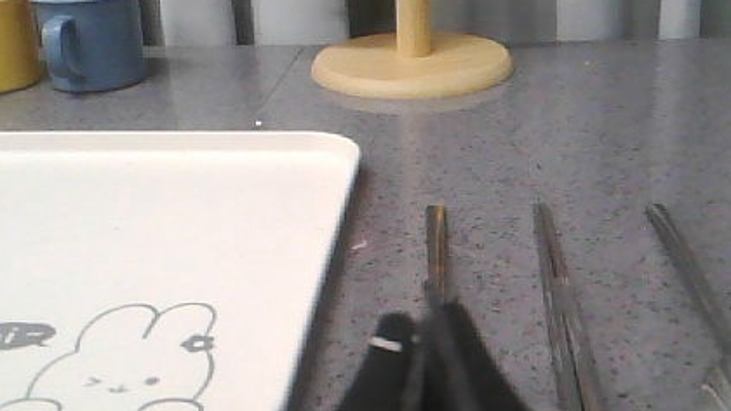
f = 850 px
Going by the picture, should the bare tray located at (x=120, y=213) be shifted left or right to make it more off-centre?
left
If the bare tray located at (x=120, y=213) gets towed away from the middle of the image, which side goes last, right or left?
right
